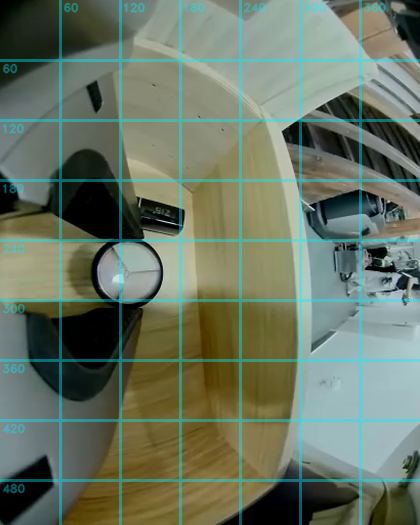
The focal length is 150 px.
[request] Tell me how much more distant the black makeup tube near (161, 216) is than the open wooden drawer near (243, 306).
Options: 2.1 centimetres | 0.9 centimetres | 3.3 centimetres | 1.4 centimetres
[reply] 3.3 centimetres
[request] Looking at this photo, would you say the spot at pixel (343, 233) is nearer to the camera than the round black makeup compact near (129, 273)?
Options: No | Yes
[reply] No
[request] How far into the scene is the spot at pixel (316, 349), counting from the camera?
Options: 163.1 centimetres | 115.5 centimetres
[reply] 115.5 centimetres
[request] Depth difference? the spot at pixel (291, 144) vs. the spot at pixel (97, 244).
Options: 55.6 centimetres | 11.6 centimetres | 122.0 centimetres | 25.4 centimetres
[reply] 55.6 centimetres
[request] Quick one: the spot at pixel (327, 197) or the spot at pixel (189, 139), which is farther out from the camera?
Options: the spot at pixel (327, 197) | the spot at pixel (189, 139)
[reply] the spot at pixel (327, 197)
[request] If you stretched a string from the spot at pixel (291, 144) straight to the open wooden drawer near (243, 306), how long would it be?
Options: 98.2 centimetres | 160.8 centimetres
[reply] 98.2 centimetres
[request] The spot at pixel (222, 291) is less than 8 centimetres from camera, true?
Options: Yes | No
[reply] No
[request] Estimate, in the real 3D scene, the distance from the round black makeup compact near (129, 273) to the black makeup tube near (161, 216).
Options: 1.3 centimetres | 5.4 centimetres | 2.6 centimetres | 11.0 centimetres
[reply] 5.4 centimetres
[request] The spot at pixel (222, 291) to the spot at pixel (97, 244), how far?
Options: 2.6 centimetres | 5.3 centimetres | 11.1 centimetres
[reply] 11.1 centimetres
